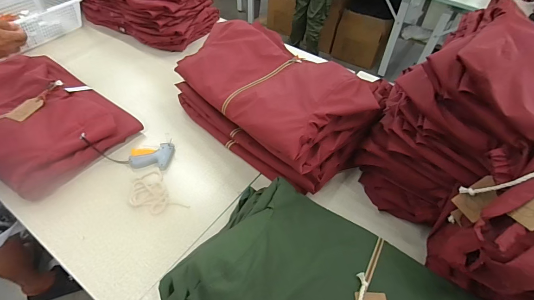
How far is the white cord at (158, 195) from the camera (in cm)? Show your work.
Endpoints: (132, 206), (189, 206)
Real span ≈ 15.3 cm
Span in pixels = 189 - 132 = 57 px
Focal length ≈ 290 px
Distance from the camera = focal length * real span / span in pixels = 290 * 15.3 / 57 = 77.8 cm
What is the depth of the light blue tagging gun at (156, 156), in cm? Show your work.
Endpoints: (130, 166), (175, 149)
Real span ≈ 14.5 cm
Span in pixels = sqrt((175 - 130)^2 + (166 - 149)^2) = 48 px
Distance from the camera = focal length * real span / span in pixels = 290 * 14.5 / 48 = 87.6 cm
